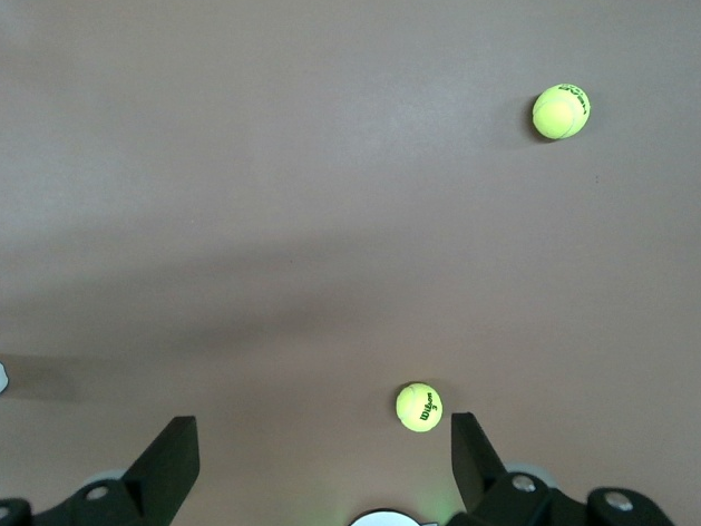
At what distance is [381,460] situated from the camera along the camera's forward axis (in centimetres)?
69.5

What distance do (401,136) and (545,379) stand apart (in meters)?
0.426

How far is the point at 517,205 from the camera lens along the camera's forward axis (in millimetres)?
602

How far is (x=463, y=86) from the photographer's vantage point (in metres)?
0.571

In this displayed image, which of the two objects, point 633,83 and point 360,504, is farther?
point 360,504

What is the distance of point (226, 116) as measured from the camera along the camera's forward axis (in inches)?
23.10

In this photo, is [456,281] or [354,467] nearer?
[456,281]

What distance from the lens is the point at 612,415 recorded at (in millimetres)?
667

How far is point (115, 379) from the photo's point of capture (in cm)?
67.6

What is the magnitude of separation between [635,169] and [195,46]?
61.9 centimetres

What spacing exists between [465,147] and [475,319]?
249 mm

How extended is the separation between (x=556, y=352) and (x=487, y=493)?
0.611m

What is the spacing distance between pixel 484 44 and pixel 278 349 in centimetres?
51.6

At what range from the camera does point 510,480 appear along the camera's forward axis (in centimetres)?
10.6

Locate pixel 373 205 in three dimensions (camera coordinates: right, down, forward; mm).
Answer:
(33, -81, 608)

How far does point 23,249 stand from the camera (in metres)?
0.633

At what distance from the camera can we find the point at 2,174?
0.610 m

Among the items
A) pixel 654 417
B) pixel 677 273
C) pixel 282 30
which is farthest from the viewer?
pixel 654 417

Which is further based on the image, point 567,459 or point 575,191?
point 567,459

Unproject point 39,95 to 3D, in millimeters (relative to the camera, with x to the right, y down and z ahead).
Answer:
(-425, -229, 587)

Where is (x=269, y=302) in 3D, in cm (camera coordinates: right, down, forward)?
(-12.1, 5.9, 64.2)

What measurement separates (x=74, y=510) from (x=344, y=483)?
68.2 centimetres

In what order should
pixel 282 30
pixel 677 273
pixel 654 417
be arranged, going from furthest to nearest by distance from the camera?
pixel 654 417
pixel 677 273
pixel 282 30
